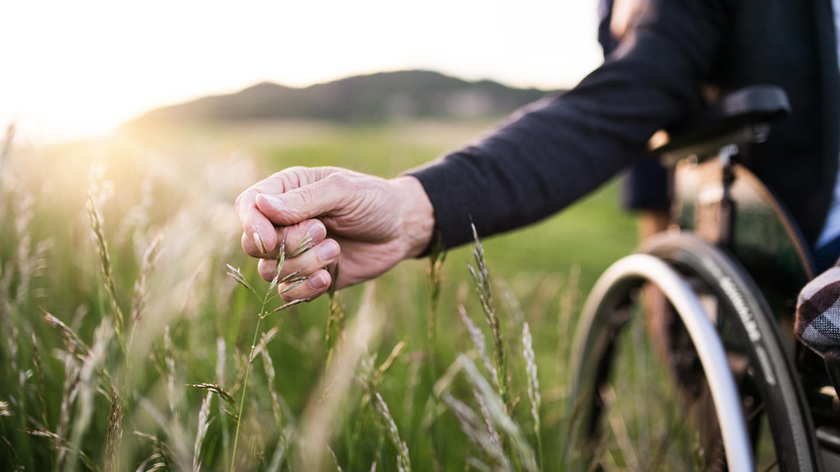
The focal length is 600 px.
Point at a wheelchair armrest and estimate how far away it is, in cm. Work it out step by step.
Location: (729, 123)
Opposite edges: (662, 157), (786, 95)
Apparent span = sqrt((786 - 662)^2 + (157 - 95)^2) = 139 px
Physical span ≈ 17.0 cm
Depth = focal length * physical span / apparent span = 600 * 17.0 / 139 = 73.4 cm
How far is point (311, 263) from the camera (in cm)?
54.1
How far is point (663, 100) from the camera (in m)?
0.838
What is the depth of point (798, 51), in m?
0.757
